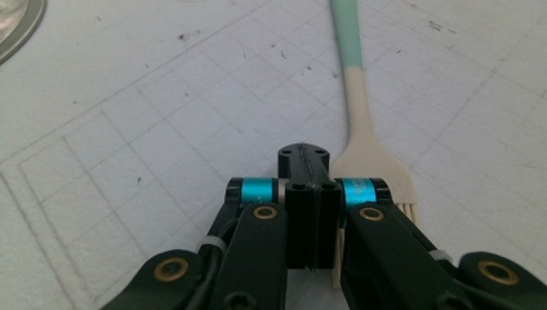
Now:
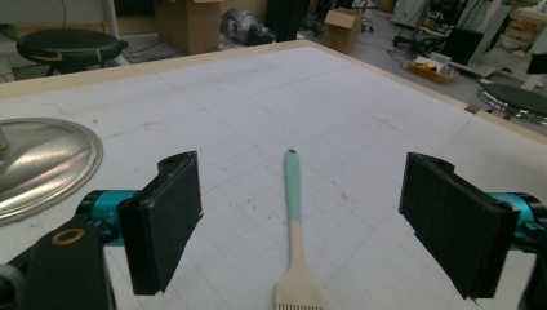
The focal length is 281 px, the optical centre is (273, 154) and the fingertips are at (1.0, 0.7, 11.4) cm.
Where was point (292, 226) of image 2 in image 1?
[350, 77]
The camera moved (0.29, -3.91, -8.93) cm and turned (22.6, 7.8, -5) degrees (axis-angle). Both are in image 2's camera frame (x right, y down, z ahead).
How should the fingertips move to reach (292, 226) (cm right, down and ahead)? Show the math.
In image 1: (350, 77)
Lens distortion: small
Corrected for the turn = (350, 77) rotated by (-22.6, -7.8, 5) degrees = (310, 195)
Shift in y = 195 - 226 = -31 px
Pixels from centre = 195 - 154 = 41 px
Depth = (focal length · move down - pixels from centre · move ahead) / shift = (281 · (-3.91) - 41 · (-8.93)) / (-31) = (-1098.71 - (-366.13)) / (-31) = -732.58 / (-31) = 23.6 cm
Right of the camera = (x - centre x) · depth / focal length = (292 - 273) · 23.6 / 281 = 1.6 cm
Down from the camera = (y - centre y) · depth / focal length = (226 - 154) · 23.6 / 281 = 6.0 cm
Offset = (right, down, depth) - fingertips = (1.6, 6.0, 23.6) - (1.0, 0.7, 11.4) = (0.6, 5.3, 12.2) cm
Is that point where the fingertips would close? no
